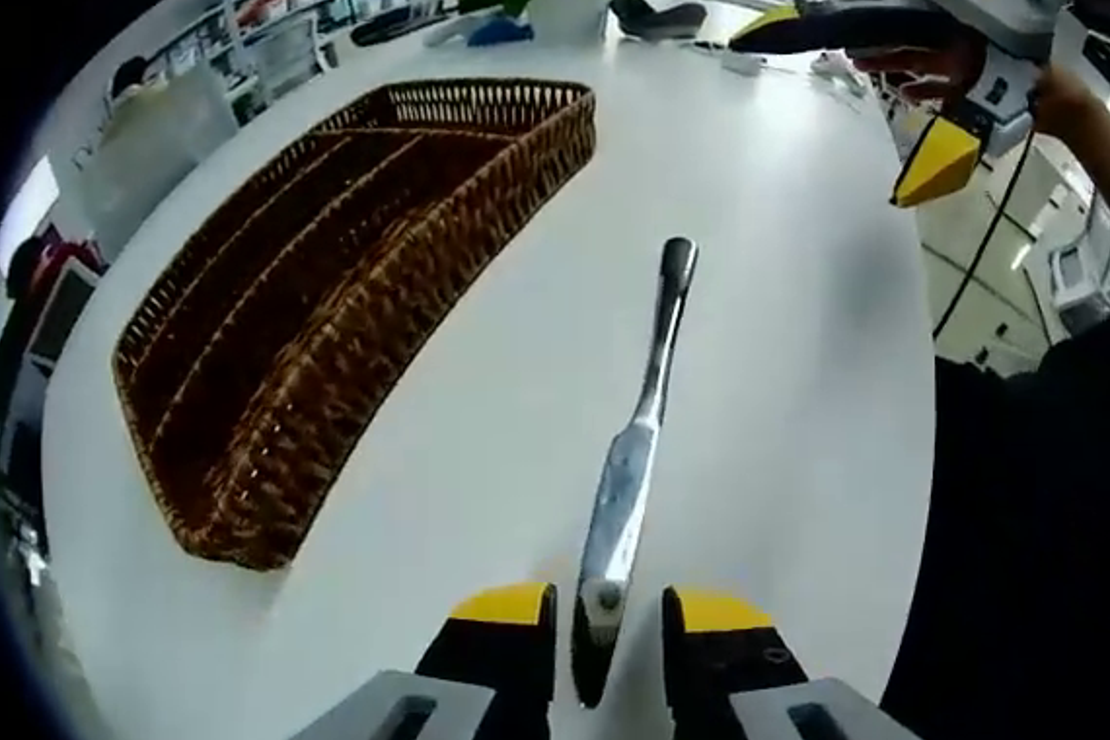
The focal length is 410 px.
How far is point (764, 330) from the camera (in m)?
0.191
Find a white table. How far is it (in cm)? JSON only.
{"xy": [787, 310], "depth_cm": 19.9}
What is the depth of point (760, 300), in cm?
20.1
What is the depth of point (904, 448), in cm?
16.1
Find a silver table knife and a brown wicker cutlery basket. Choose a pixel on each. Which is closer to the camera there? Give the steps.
Silver table knife: pixel (631, 437), depth ≈ 16.0 cm
Brown wicker cutlery basket: pixel (359, 252), depth ≈ 20.3 cm
Depths: 16.0 < 20.3
Closer: silver table knife
